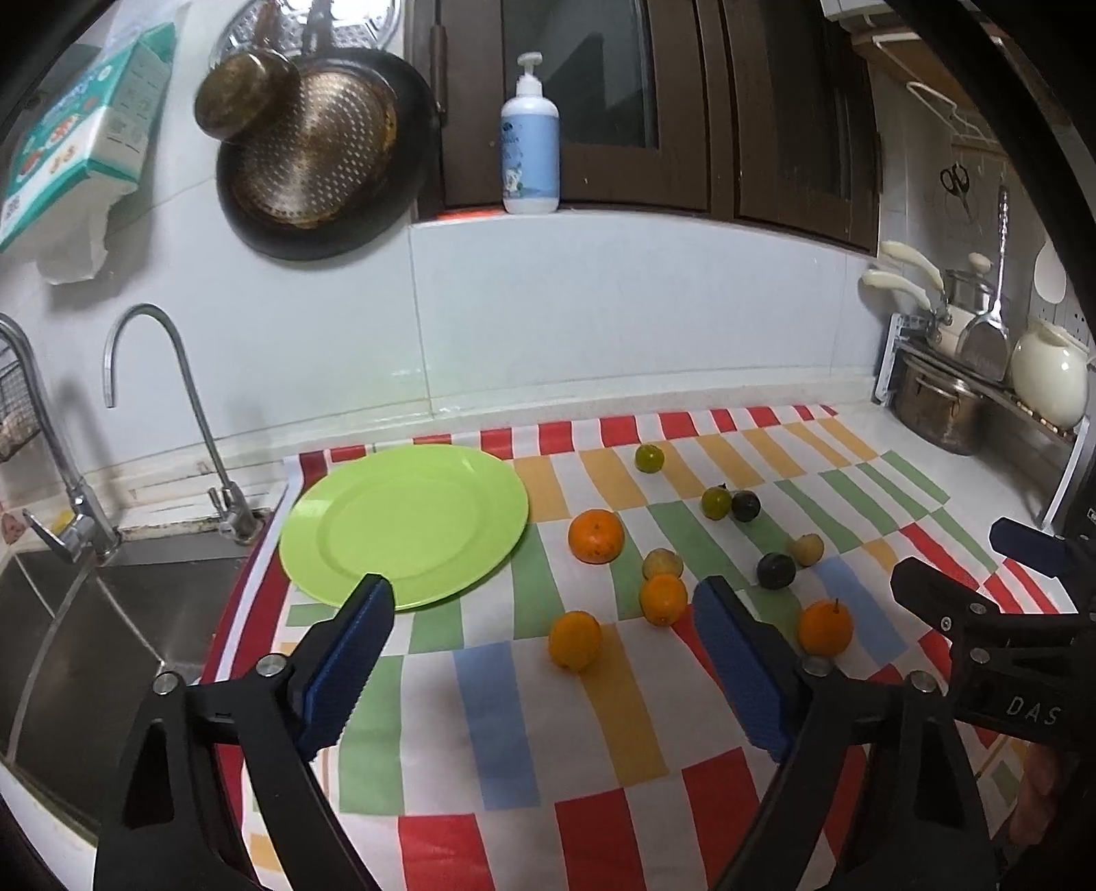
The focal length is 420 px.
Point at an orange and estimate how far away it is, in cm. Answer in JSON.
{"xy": [595, 536], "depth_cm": 29.5}
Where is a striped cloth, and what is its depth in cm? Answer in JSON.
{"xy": [477, 765], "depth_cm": 18.0}
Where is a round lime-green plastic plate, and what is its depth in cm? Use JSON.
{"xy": [428, 518], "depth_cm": 35.4}
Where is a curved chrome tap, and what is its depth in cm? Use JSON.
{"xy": [241, 527], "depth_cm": 35.0}
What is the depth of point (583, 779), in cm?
17.2
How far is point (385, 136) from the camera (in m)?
0.253
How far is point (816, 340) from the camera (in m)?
0.503
